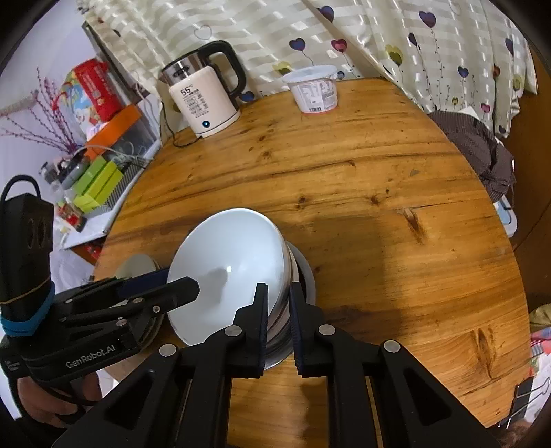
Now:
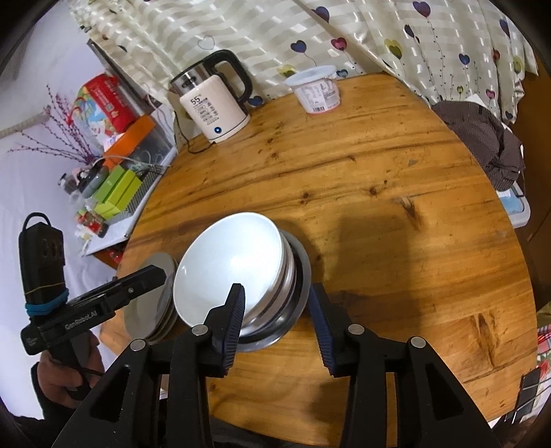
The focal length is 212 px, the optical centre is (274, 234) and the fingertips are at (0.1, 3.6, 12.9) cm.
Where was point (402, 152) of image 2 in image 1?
[403, 160]
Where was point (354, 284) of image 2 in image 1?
[356, 298]
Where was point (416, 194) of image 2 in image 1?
[418, 206]
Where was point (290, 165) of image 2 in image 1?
[284, 166]
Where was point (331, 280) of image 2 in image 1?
[331, 293]
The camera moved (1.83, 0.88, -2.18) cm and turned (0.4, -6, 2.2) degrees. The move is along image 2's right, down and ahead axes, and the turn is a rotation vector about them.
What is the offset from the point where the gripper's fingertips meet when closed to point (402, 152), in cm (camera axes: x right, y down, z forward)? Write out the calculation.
Match in image 1: (403, 160)
Lens distortion: large, but it mostly cancels out here
With the camera's turn undone = (403, 160) rotated by (-0.4, 6, -2.2) degrees = (432, 151)
Parallax in x = 432 - 402 = 30 px
Pixels from centre = 432 - 274 = 158 px
Depth = (focal length * move right - pixels from centre * move ahead) / parallax = (212 * 1.83 - 158 * (-2.18)) / 30 = (387.96 - (-344.44)) / 30 = 732.4 / 30 = 24.4 cm
Right of the camera ≈ 17.9 cm
Down from the camera ≈ -11.6 cm
Offset = (right, down, depth) - fingertips = (17.9, -11.6, 24.4) - (0.1, 3.6, 12.9) = (17.8, -15.2, 11.5) cm
Would closing now pinch that exact spot? no
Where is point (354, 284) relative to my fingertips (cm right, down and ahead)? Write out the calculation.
Match in image 1: (356, 298)
Lens distortion: small
With the camera's turn undone = (356, 298) rotated by (-0.4, 6, -2.2) degrees = (386, 299)
Parallax in x = 386 - 354 = 32 px
Pixels from centre = 386 - 274 = 112 px
Depth = (focal length * move right - pixels from centre * move ahead) / parallax = (212 * 1.83 - 112 * (-2.18)) / 32 = (387.96 - (-244.16)) / 32 = 632.12 / 32 = 19.8 cm
Right of the camera ≈ 7.9 cm
Down from the camera ≈ 5.0 cm
Offset = (right, down, depth) - fingertips = (7.9, 5.0, 19.8) - (0.1, 3.6, 12.9) = (7.8, 1.4, 6.9) cm
Would closing now pinch that exact spot? no
